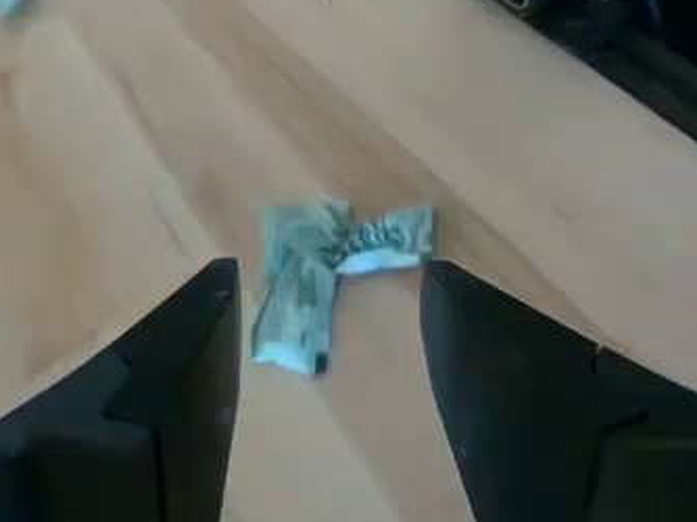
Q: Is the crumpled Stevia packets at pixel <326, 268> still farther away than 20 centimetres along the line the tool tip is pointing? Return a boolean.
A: False
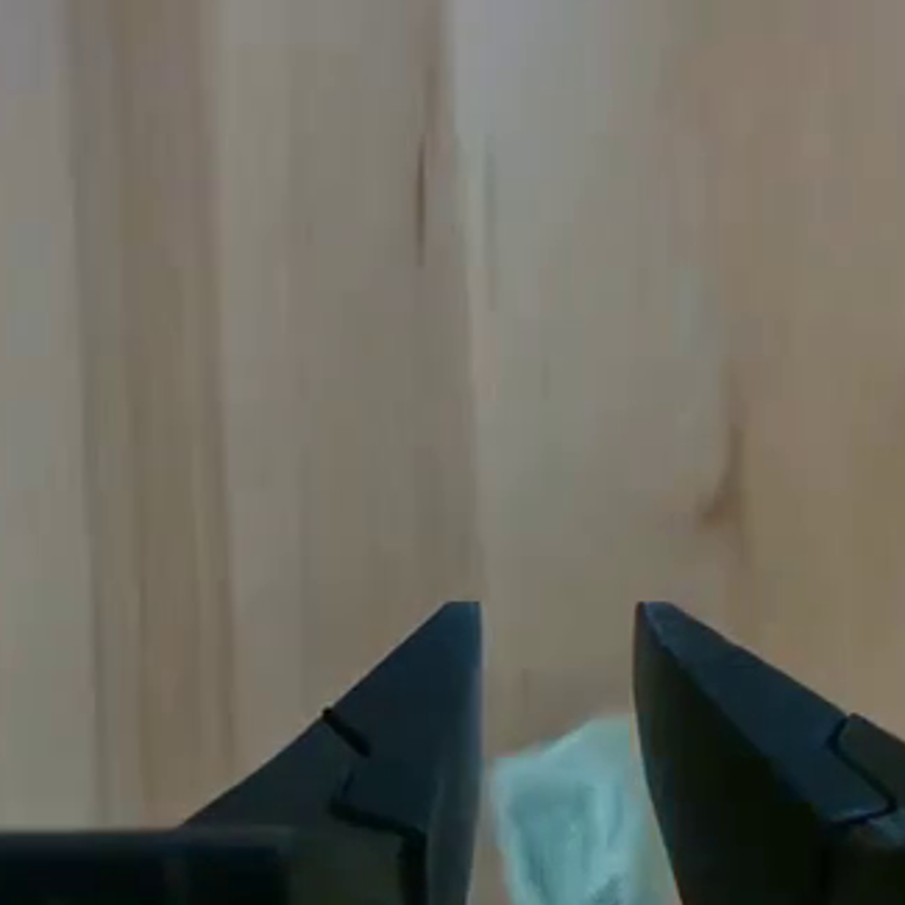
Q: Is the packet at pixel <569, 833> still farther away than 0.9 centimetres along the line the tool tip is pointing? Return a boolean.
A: True
